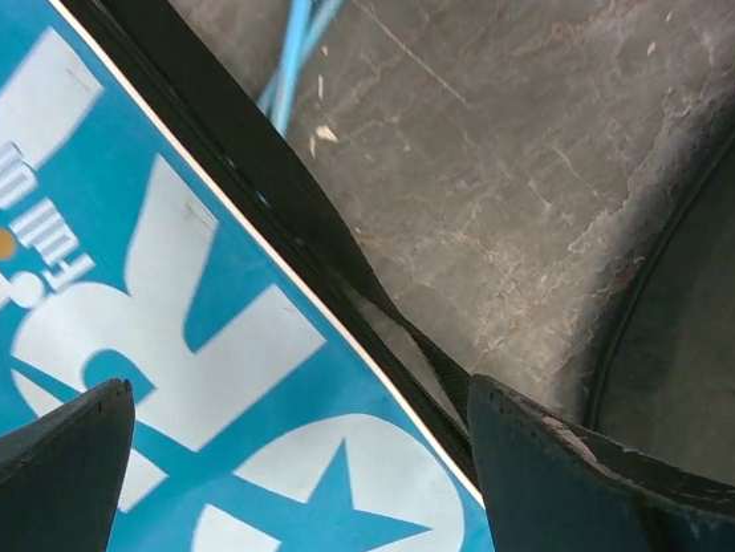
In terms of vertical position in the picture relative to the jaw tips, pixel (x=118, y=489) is further down.
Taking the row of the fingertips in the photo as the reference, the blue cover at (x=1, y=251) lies above it.
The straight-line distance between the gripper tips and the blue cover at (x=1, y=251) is 5.2 inches.
